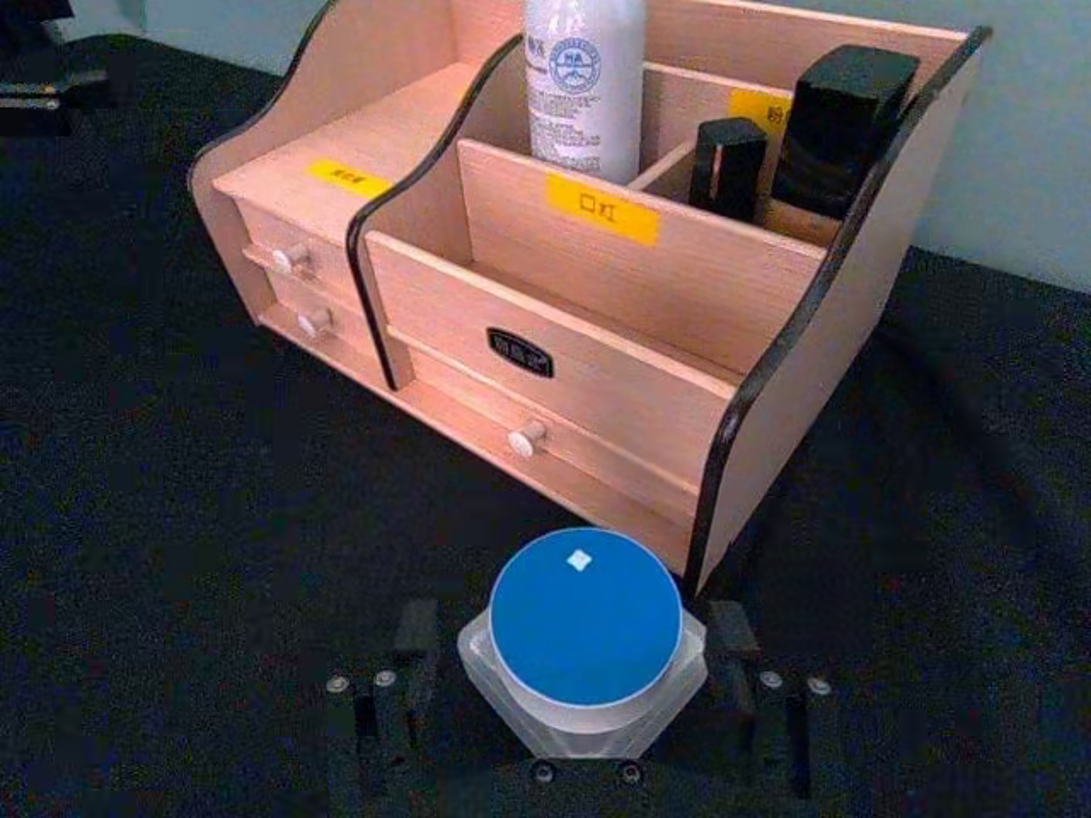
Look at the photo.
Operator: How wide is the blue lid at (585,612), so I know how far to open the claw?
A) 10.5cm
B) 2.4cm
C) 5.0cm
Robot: C
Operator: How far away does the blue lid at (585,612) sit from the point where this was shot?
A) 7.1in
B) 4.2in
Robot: A
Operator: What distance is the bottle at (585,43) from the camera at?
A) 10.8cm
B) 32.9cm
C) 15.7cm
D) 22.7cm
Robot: D
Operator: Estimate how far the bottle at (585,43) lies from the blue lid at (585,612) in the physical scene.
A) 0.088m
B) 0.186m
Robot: B
